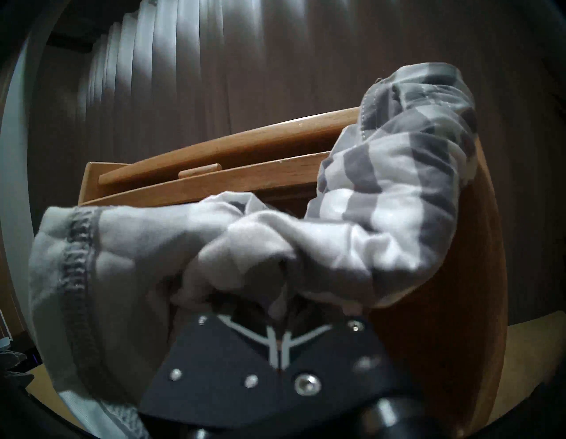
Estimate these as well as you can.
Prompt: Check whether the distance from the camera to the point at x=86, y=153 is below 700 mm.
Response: no

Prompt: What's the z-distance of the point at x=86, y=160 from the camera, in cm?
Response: around 161.5 cm

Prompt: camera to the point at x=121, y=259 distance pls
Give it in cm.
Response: around 7.4 cm

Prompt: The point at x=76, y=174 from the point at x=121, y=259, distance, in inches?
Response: around 97.6 in

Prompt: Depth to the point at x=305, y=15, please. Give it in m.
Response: around 0.900 m

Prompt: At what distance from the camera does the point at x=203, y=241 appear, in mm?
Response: around 84 mm

